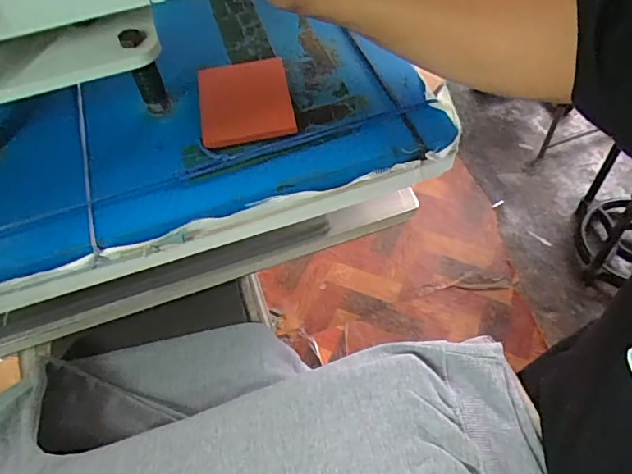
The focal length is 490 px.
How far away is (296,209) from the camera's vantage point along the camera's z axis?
401mm

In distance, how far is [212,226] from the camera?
0.384 m

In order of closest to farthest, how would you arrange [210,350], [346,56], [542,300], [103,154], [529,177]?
[103,154]
[346,56]
[210,350]
[542,300]
[529,177]

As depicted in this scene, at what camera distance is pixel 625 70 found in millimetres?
294

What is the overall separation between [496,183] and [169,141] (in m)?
1.372

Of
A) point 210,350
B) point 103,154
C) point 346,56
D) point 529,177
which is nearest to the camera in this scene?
point 103,154

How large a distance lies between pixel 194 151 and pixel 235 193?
0.055 m

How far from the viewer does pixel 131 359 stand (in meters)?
0.516

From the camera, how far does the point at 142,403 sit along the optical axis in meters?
0.480

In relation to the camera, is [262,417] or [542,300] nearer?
[262,417]

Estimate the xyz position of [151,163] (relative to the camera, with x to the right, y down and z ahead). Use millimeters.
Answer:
(-134, -60, 401)

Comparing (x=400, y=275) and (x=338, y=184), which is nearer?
(x=338, y=184)

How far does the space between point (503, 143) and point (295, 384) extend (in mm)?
1448

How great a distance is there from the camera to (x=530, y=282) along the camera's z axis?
1.383 meters

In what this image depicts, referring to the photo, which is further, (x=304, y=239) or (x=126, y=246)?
(x=304, y=239)

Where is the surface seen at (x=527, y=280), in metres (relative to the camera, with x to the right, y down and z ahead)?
(0.596, 0.122, 1.388)

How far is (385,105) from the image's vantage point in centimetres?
41.0

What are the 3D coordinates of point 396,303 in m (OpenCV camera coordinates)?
(0.222, 0.184, 1.368)

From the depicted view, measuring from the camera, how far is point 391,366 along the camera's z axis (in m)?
0.416

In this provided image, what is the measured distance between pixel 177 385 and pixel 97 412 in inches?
3.11

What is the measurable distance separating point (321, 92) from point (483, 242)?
46.10 inches

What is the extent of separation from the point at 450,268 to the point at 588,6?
1.154 m

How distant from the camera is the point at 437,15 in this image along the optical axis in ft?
1.184
